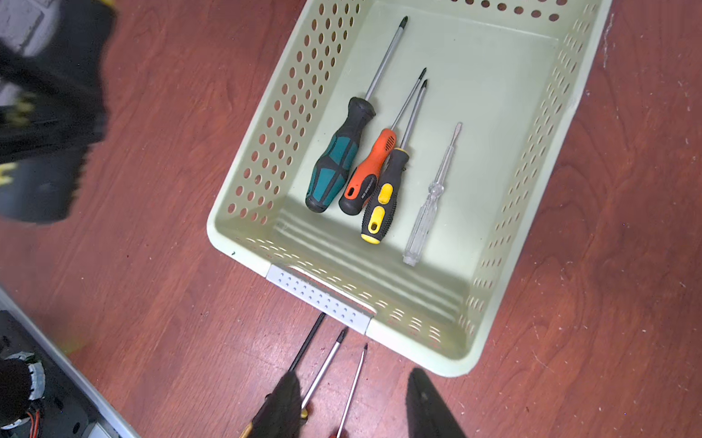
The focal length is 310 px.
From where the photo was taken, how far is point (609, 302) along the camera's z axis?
0.232m

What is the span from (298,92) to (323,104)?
44mm

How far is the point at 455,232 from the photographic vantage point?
269mm

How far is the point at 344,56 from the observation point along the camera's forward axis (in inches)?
12.65

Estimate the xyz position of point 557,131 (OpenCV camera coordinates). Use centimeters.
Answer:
(12.9, -5.1, 18.6)

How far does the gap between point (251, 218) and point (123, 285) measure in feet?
0.646

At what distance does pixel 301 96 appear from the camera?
0.285m

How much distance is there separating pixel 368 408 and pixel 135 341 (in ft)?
0.852

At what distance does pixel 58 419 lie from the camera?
0.334 meters

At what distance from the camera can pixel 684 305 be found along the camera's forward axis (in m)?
0.219

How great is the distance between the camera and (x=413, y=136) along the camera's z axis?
294 mm

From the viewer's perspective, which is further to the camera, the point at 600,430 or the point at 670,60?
the point at 670,60

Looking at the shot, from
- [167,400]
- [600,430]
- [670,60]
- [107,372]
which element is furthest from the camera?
[107,372]

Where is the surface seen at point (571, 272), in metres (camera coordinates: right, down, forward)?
(0.178, 0.040, 0.241)

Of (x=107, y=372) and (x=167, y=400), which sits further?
(x=107, y=372)

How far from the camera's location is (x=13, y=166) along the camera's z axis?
0.407ft

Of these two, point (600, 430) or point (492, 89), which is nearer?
point (600, 430)

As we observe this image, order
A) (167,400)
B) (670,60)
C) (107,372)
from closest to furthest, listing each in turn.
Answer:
(670,60) < (167,400) < (107,372)

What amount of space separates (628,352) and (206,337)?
0.367m

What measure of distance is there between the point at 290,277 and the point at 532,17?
29.5cm

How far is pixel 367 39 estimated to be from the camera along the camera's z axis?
1.064 ft

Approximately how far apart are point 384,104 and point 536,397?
271mm

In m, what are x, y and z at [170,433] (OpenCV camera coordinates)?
(-0.178, 0.198, 0.310)
